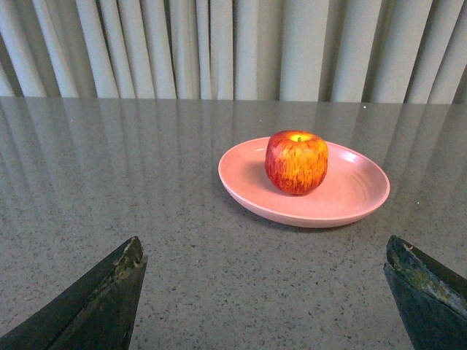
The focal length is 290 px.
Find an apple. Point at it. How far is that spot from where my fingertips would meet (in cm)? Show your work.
Where the fingertips would meet: pixel (258, 240), depth ≈ 10.2 cm
Apple: pixel (297, 153), depth ≈ 29.9 cm
Forward = object depth - fingertip depth = 29.9 - 10.2 = 19.7 cm
Right of the fingertips ≈ 5.7 cm
Down from the fingertips ≈ -4.8 cm
Straight-line distance = √(forward² + right² + down²) = √(19.7² + 5.7² + (-4.8)²) = 21.1 cm
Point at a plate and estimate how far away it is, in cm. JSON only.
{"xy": [354, 189], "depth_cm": 34.5}
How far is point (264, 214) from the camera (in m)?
0.278
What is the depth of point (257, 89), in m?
0.717
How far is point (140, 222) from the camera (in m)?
0.298
